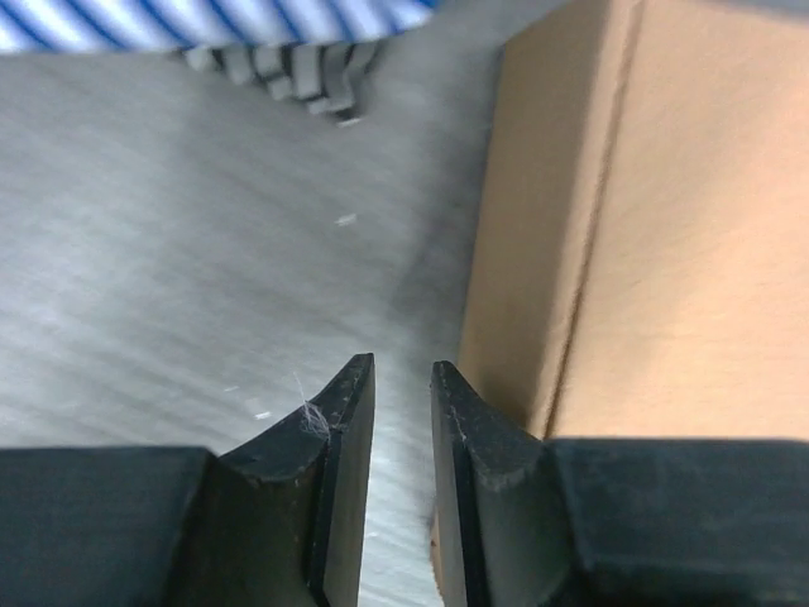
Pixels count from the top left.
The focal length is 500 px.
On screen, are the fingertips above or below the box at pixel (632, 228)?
The fingertips appear below the box at pixel (632, 228) in the photo.
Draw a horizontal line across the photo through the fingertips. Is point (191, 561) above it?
No.
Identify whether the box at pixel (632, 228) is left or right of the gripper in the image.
I'm going with right.
